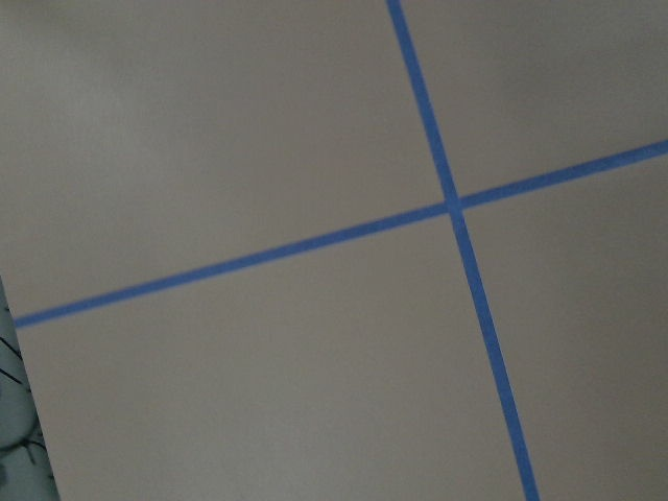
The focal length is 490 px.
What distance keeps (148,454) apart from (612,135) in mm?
432

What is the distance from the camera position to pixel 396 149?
1.201 feet

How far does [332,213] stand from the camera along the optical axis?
0.37 m

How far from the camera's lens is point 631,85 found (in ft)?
1.15

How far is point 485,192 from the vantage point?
36.2 centimetres

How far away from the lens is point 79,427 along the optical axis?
393 millimetres

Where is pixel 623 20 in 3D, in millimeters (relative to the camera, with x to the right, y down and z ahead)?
(210, -169, 350)

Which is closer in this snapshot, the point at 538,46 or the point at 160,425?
the point at 538,46

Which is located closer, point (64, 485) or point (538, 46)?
point (538, 46)

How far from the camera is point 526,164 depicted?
359 millimetres

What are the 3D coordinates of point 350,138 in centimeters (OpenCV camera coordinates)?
(1.2, -8.7, 36.9)

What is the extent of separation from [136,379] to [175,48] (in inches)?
10.35

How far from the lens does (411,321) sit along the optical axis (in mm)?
369

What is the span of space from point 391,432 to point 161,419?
0.18 m

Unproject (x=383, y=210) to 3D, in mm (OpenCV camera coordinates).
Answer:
(37, -33, 368)

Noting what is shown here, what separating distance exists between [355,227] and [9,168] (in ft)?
0.93

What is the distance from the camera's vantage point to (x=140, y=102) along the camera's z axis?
0.38m

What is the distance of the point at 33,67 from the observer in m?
0.39

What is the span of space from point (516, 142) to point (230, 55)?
0.743 ft

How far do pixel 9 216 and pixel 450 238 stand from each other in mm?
352
